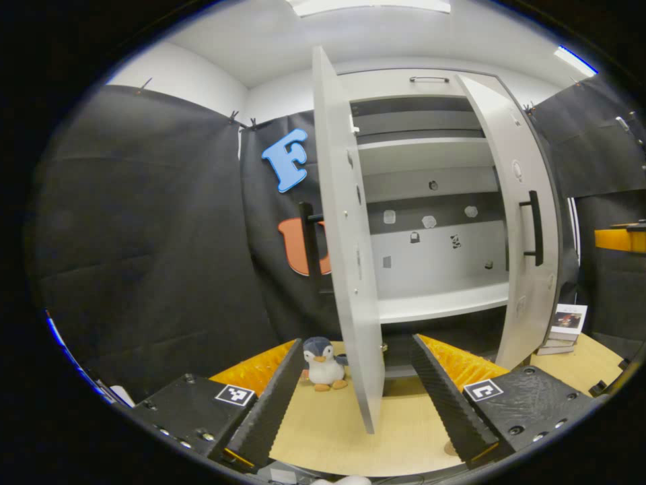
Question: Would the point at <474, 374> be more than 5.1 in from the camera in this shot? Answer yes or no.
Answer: No.

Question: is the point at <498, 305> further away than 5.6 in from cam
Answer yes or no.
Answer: Yes.

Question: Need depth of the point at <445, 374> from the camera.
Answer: The point at <445, 374> sits about 3.0 in away.

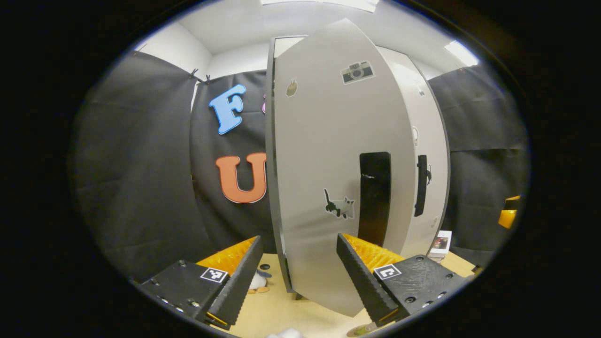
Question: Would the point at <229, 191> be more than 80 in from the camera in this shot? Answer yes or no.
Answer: No.

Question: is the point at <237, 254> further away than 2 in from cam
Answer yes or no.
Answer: Yes.

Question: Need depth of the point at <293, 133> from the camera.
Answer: The point at <293, 133> sits about 10.6 in away.

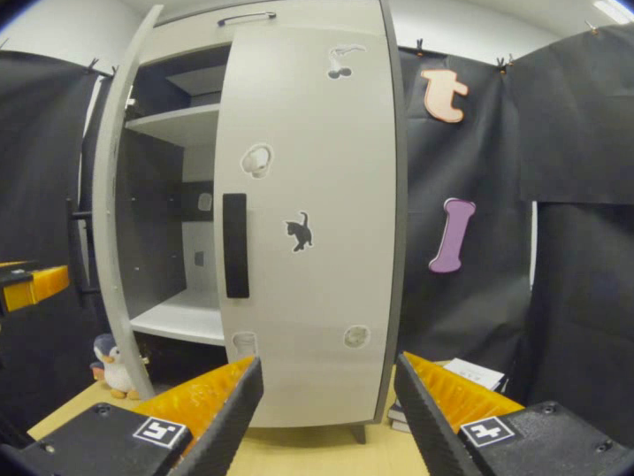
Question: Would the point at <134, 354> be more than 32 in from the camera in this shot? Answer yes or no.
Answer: No.

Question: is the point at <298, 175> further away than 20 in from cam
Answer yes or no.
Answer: No.

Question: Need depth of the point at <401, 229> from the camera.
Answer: The point at <401, 229> sits about 15.4 in away.

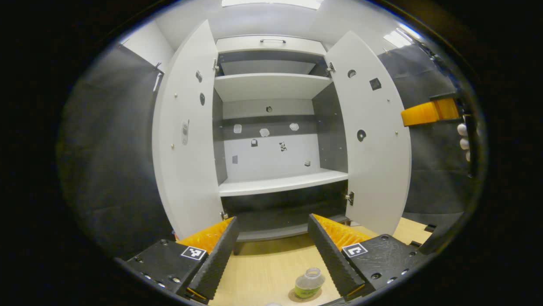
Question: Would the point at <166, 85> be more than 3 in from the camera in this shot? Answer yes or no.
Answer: Yes.

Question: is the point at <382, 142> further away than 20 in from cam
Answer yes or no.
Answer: No.

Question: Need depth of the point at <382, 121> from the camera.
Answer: The point at <382, 121> sits about 10.7 in away.

